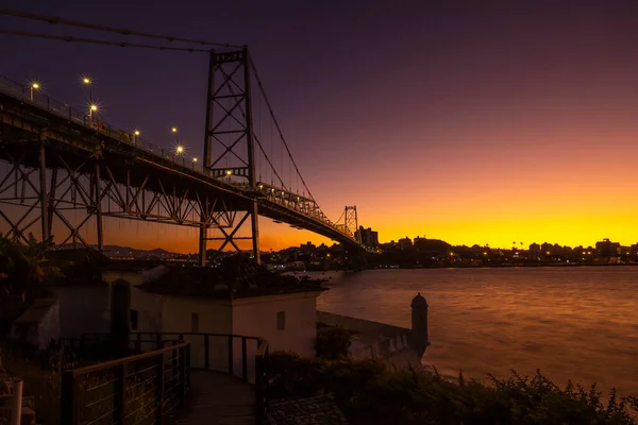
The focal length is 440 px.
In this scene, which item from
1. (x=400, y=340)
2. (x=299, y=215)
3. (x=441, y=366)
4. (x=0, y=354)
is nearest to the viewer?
(x=0, y=354)

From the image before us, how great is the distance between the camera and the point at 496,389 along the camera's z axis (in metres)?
8.84

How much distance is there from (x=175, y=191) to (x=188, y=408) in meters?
37.9

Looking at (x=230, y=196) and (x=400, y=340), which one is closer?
(x=400, y=340)

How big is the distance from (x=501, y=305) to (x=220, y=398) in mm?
67395

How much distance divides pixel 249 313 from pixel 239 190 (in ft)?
123

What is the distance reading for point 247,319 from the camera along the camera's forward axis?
1399 cm

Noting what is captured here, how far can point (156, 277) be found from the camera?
17391 mm

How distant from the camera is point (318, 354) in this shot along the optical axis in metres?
16.9

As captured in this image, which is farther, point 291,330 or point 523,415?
point 291,330

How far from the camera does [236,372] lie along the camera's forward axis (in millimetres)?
13375

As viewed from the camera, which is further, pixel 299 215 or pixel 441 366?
pixel 299 215

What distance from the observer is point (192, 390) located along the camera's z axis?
9.52m

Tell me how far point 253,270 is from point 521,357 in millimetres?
26637

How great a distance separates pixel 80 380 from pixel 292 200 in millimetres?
61883

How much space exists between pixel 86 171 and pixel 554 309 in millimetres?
61226

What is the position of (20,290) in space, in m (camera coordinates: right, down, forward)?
(-7.05, 1.85, 10.45)

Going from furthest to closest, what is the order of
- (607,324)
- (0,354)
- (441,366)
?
(607,324) → (441,366) → (0,354)

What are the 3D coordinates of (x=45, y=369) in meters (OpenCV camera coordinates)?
(-6.56, 3.76, 10.59)

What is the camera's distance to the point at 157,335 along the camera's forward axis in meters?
13.7

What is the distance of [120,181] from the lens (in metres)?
38.5

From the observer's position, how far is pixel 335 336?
58.0 feet

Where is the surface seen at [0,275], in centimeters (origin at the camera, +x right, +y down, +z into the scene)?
(-710, 141, 984)
